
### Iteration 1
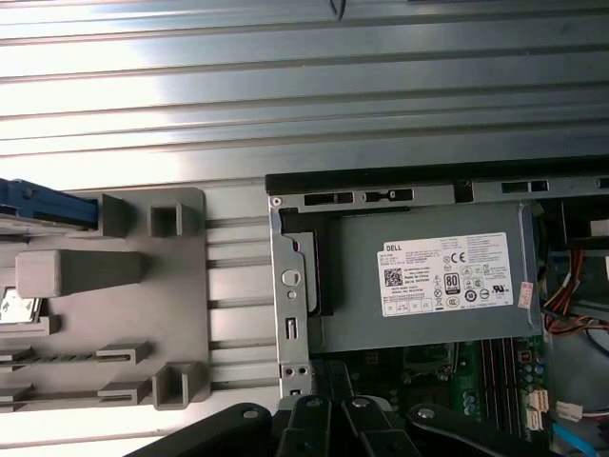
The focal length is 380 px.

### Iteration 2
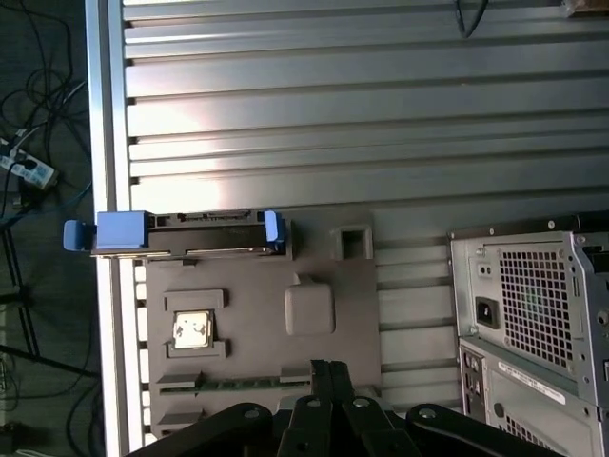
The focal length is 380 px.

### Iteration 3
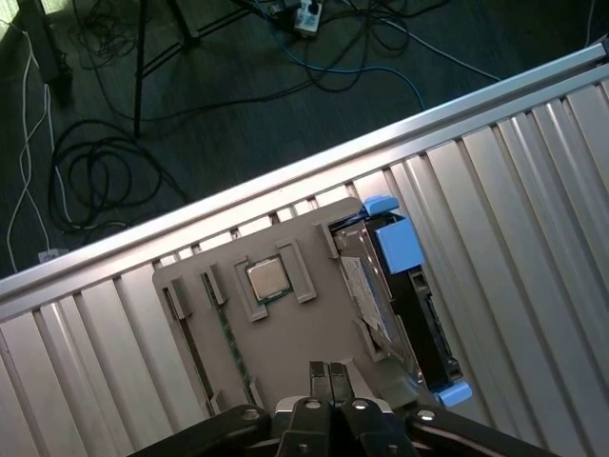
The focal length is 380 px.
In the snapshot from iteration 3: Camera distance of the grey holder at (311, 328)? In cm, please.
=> roughly 35.0 cm
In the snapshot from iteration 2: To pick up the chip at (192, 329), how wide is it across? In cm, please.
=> roughly 3.6 cm
